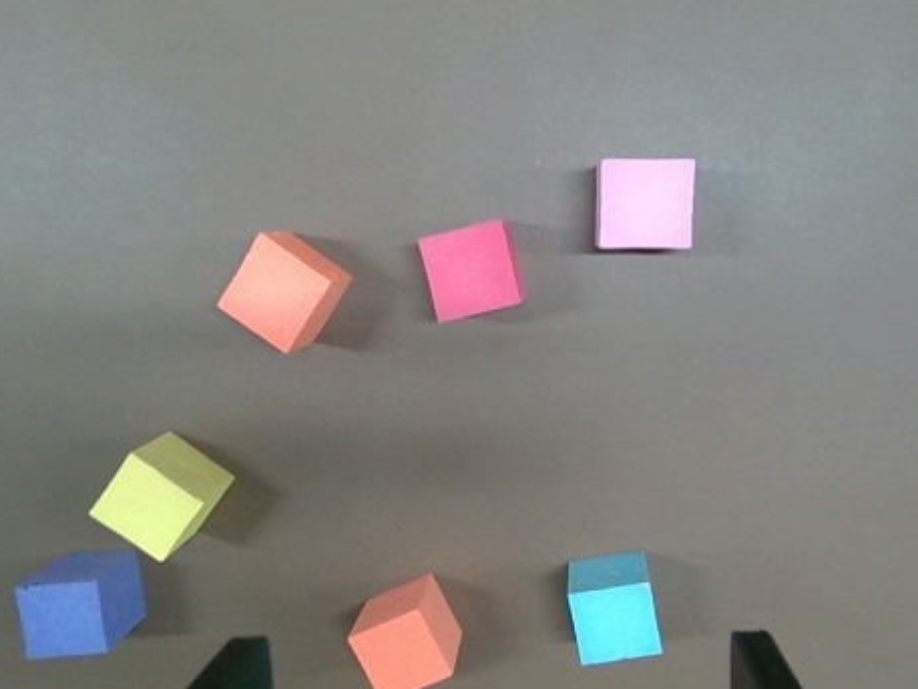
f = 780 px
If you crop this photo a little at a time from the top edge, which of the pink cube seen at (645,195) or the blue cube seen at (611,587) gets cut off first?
The pink cube.

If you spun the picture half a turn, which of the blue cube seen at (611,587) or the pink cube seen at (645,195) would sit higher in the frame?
The blue cube.

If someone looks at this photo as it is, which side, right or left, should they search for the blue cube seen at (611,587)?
Right.

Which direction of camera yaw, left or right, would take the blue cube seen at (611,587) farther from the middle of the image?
Left.

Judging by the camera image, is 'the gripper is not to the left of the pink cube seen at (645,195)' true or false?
False.

